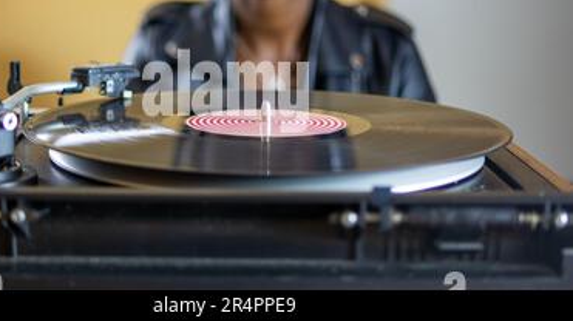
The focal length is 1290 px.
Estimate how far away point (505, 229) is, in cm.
69.7
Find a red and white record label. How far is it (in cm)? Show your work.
Pixel: (264, 125)
Endpoints: (186, 122), (345, 124)
Apparent span = sqrt((345 - 186)**2 + (124 - 122)**2) = 159 px
Actual span ~ 10.3 cm
Depth = focal length * actual span / apparent span = 1290 * 10.3 / 159 = 83.6 cm
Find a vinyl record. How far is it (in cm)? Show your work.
Pixel: (271, 158)
Endpoints: (30, 139), (507, 139)
Apparent span = 507 - 30 = 477 px
Actual span ~ 29.2 cm
Depth = focal length * actual span / apparent span = 1290 * 29.2 / 477 = 79.0 cm
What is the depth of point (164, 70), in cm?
115.2
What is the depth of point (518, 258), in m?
0.702
